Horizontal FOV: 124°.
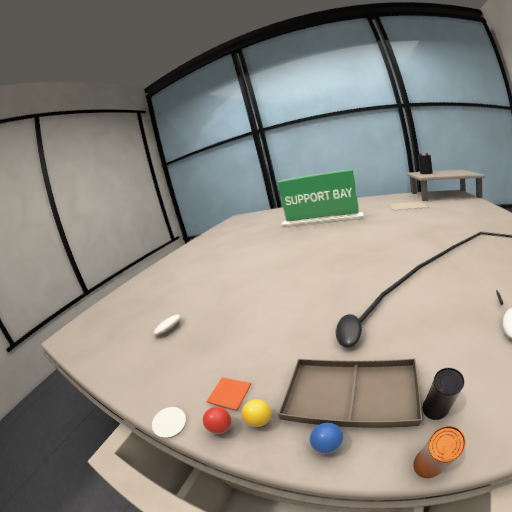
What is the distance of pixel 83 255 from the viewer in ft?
7.358

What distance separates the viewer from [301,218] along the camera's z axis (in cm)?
173.5

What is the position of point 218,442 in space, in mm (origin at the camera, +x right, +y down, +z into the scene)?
(-76, 377, 371)

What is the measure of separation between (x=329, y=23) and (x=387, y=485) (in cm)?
355.6

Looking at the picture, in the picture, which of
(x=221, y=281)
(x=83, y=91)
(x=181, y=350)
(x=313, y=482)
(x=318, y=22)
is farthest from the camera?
(x=83, y=91)

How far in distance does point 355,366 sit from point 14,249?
2805 mm

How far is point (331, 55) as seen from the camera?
1956mm

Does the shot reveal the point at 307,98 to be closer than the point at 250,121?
Yes

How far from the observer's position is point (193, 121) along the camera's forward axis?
9.598 feet

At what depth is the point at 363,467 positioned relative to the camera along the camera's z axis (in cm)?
25.4

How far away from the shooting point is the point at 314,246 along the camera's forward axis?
1260 mm

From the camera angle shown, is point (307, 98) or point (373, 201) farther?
point (307, 98)

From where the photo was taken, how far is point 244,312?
0.824 m

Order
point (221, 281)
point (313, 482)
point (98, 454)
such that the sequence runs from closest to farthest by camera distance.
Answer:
1. point (313, 482)
2. point (98, 454)
3. point (221, 281)

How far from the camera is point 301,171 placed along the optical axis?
272.2 centimetres

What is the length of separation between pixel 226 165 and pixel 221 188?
0.340 m

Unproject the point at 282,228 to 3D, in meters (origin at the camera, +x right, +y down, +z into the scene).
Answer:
(0.199, -0.206, 1.761)

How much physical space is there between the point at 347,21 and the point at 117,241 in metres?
4.007

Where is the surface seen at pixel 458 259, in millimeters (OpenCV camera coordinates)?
(835, 14, 726)

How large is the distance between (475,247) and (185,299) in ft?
4.500

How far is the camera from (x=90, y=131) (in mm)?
2230

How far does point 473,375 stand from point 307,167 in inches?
106.87
